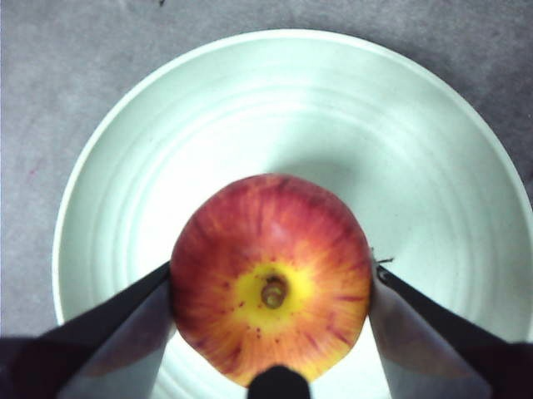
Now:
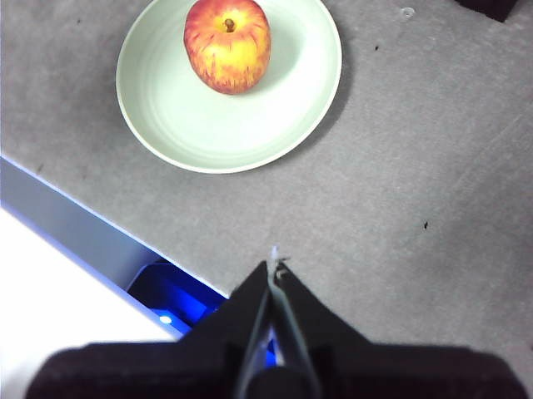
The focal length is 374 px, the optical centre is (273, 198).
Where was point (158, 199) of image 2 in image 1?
out of view
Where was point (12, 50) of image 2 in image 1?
out of view
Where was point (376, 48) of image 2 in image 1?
out of view
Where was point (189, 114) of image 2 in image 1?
hidden
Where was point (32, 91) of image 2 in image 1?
out of view
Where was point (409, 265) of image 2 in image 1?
out of view
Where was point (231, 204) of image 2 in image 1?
out of view
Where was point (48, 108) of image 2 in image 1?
out of view
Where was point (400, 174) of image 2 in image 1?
out of view
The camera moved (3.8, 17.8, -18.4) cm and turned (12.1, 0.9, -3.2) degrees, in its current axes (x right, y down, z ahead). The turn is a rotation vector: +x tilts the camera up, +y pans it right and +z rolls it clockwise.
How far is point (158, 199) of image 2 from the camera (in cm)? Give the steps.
Match in image 1: out of view, so can't triangulate
Estimated depth ≈ 33.4 cm
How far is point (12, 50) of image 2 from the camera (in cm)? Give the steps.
Match in image 1: out of view, so can't triangulate
Estimated depth ≈ 38.9 cm
